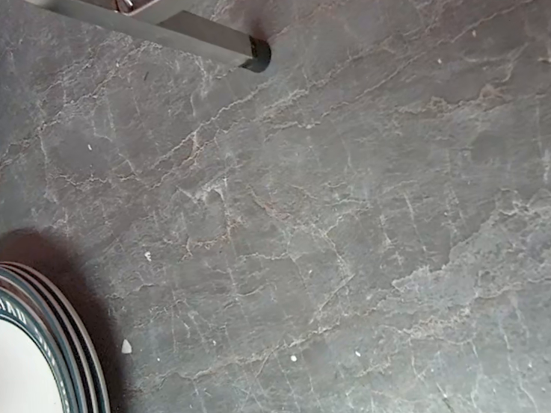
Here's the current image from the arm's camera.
### Does point (277, 73) lie beyond 500 millimetres of the camera? Write 1 for yes and 0 for no.
0

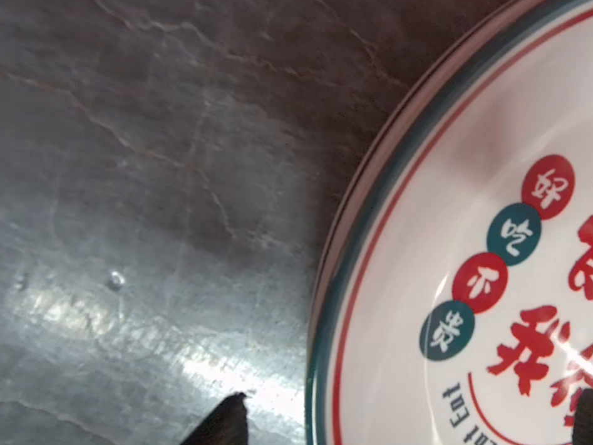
### Does point (352, 395) lie beyond 50 millimetres of the camera? Write 1 for yes and 0 for no.
1

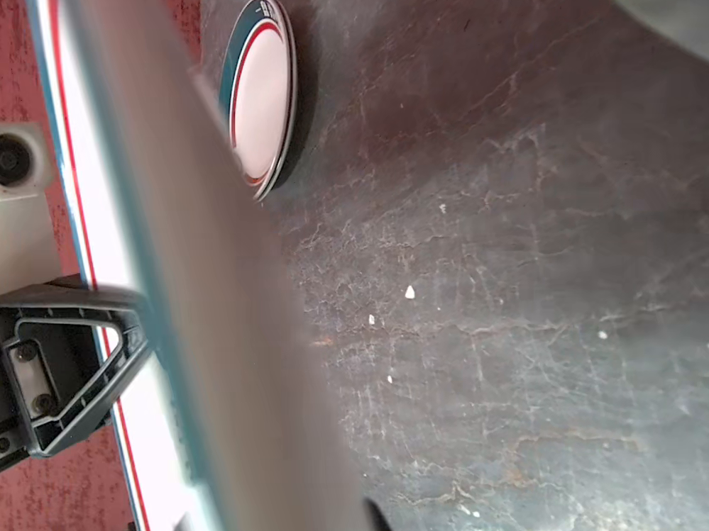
### Does point (577, 132) lie beyond 100 millimetres of the camera? Write 1 for yes and 0 for no.
1

